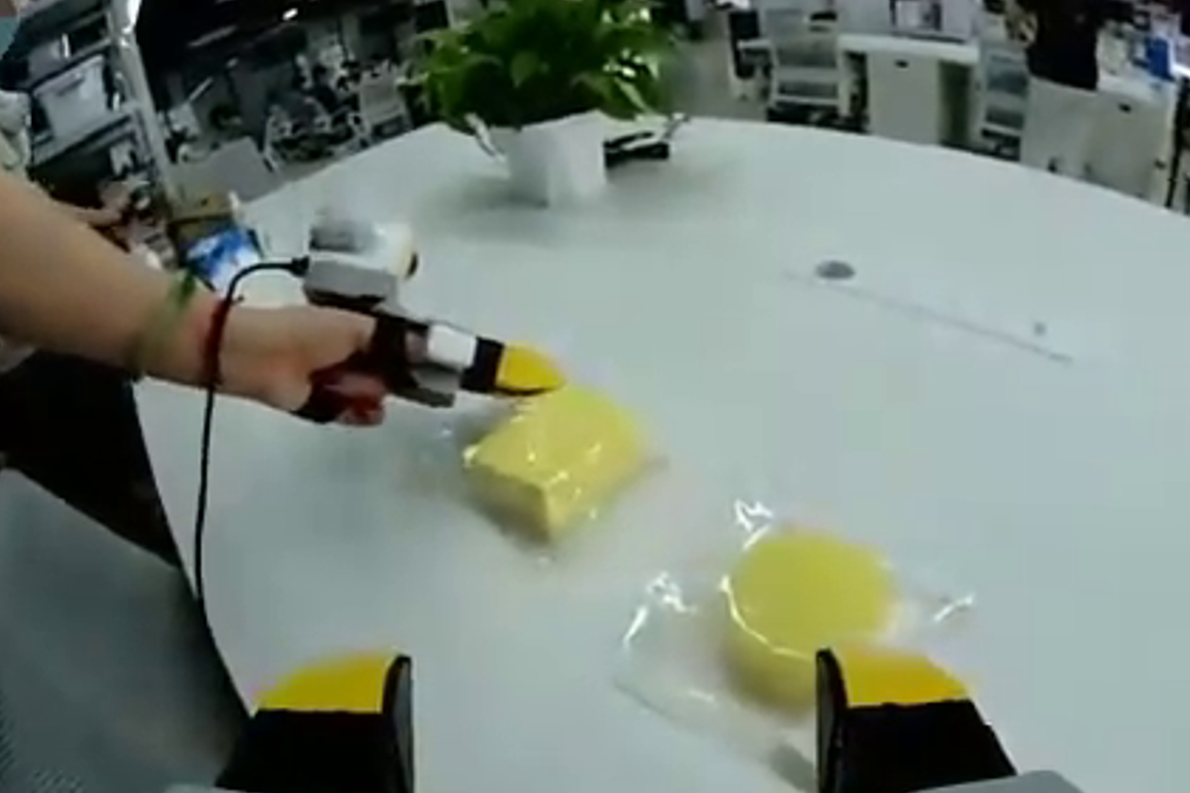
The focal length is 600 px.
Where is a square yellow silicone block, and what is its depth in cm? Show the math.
Location: (551, 457)
Endpoints: (498, 503), (627, 411)
Size in pixels = sqrt((627 - 498)^2 + (503 - 411)^2) = 158 px
True size: about 9.6 cm
Distance = focal length * true size / size in pixels = 600 * 9.6 / 158 = 36.5 cm
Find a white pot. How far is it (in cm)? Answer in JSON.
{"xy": [556, 165], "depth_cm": 79.3}
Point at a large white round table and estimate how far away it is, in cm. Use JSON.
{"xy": [1120, 468], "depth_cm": 29.5}
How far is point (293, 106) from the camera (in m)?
4.822
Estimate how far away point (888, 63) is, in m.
2.495
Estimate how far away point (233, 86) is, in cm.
440.5
